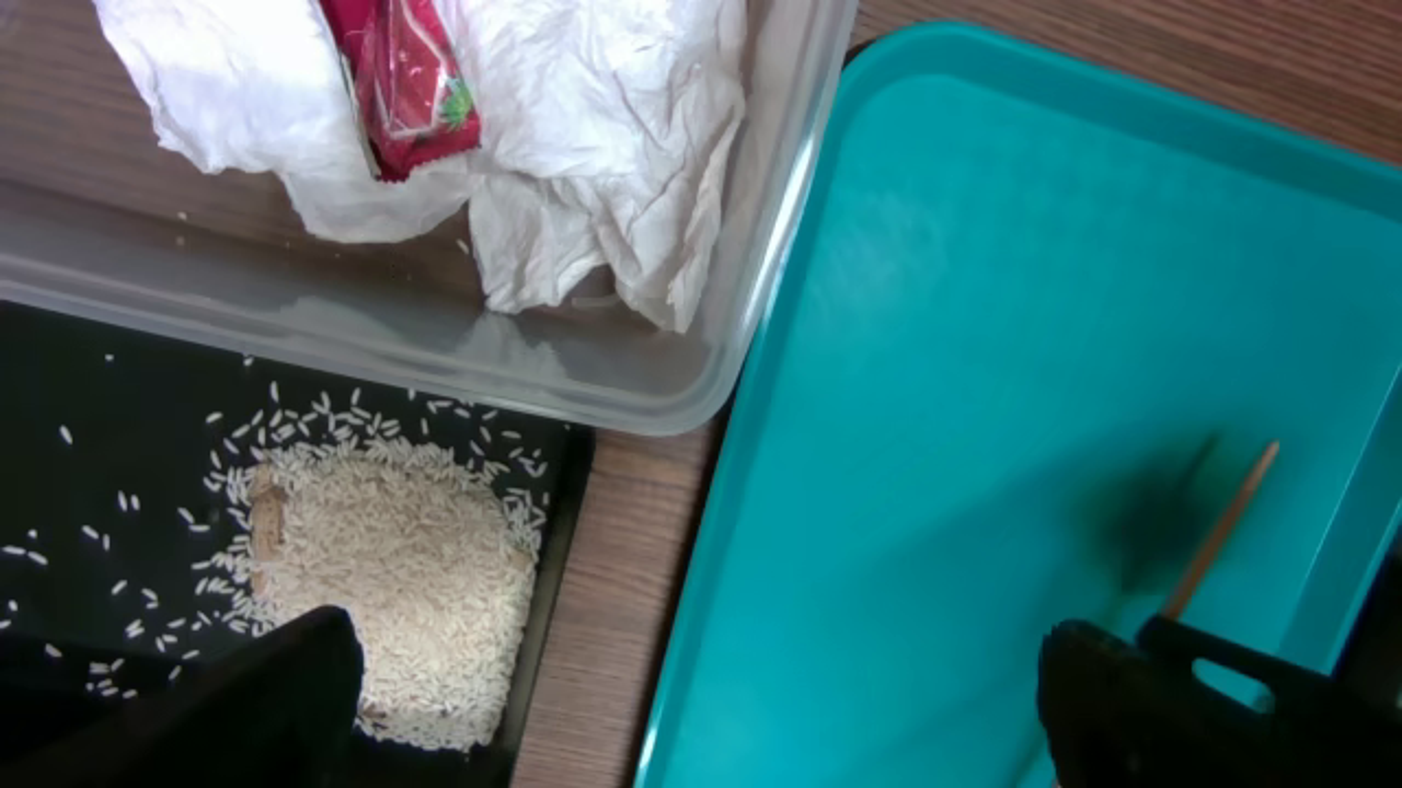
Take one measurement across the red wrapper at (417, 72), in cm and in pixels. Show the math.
Physical size ≈ 3.3 cm
Edges: (351, 93), (454, 61)
Size in the image = √((454 − 351)² + (93 − 61)²) = 108 px
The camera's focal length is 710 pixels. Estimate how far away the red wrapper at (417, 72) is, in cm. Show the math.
Depth = focal length × physical size ÷ size in the image = 710 × 3.3 ÷ 108 = 21.7 cm
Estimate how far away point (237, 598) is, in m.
0.274
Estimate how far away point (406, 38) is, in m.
0.213
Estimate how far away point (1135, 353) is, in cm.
29.6
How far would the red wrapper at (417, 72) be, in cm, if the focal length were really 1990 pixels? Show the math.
Depth = focal length × physical size ÷ size in the image = 1990 × 3.3 ÷ 108 = 60.8 cm
